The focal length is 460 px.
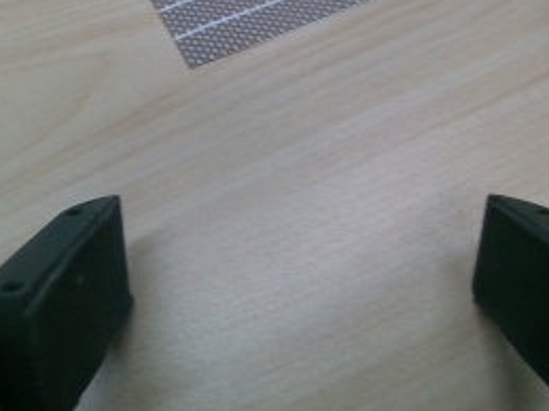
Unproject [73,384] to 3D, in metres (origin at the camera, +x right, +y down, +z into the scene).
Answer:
(-0.030, 0.027, 0.067)

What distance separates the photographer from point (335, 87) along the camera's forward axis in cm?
12.9

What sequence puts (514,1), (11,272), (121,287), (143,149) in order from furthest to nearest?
(514,1), (143,149), (121,287), (11,272)

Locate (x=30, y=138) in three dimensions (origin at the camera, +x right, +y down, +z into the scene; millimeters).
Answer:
(-65, -18, 119)

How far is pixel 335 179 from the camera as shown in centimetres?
11.7

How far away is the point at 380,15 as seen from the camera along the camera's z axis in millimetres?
141

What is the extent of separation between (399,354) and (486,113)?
2.79 inches

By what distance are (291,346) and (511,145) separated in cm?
7.9

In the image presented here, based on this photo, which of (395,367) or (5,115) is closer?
(395,367)

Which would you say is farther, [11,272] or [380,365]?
[380,365]

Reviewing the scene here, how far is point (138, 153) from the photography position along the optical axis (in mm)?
118

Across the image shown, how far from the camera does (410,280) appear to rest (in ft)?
0.348

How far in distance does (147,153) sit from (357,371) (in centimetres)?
7.2

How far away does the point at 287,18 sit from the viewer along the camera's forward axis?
0.139 meters

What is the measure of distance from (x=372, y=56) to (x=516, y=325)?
8.4cm

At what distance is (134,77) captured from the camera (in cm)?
12.8

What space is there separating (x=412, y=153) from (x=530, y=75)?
0.046m

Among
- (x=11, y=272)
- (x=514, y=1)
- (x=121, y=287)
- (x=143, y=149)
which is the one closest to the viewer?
(x=11, y=272)

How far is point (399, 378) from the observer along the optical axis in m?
0.097

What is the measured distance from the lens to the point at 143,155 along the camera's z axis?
0.117 meters

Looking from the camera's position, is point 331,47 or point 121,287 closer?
point 121,287

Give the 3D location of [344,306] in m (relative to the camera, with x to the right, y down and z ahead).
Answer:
(0.015, 0.022, 0.103)

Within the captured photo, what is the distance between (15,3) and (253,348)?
0.128m
